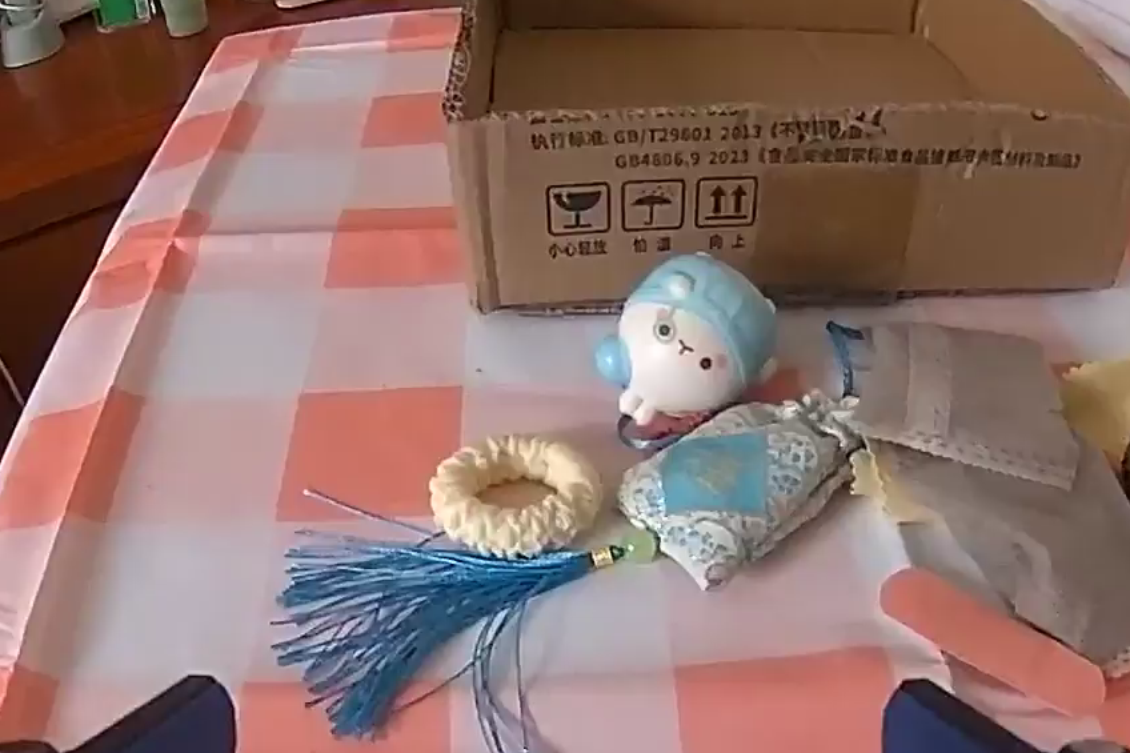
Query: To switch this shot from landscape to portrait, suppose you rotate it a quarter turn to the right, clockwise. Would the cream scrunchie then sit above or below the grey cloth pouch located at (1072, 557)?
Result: above
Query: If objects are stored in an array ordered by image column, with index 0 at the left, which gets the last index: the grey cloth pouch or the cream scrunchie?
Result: the grey cloth pouch
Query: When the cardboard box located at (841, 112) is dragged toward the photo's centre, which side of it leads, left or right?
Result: left
